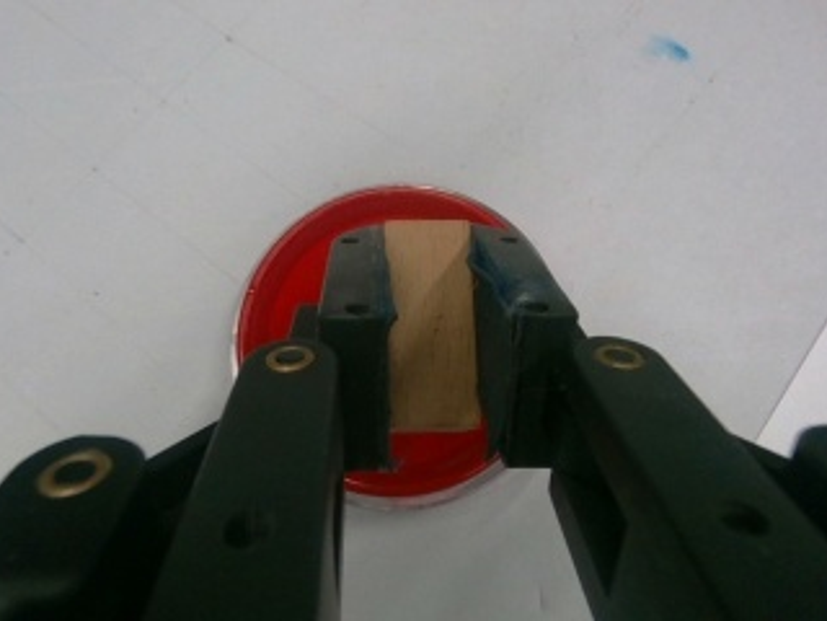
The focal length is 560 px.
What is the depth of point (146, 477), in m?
0.063
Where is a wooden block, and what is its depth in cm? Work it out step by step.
Location: (430, 322)
Edge pixels: (428, 222), (437, 434)
Size in pixels = √((437 − 428)² + (434 − 222)²) = 212 px
True size ≈ 3.8 cm
Depth = focal length × true size / size in pixels = 560 × 3.8 / 212 = 10.0 cm
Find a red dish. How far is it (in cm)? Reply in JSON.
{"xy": [288, 278], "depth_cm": 14.0}
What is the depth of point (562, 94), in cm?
16.6
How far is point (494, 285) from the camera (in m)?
0.089
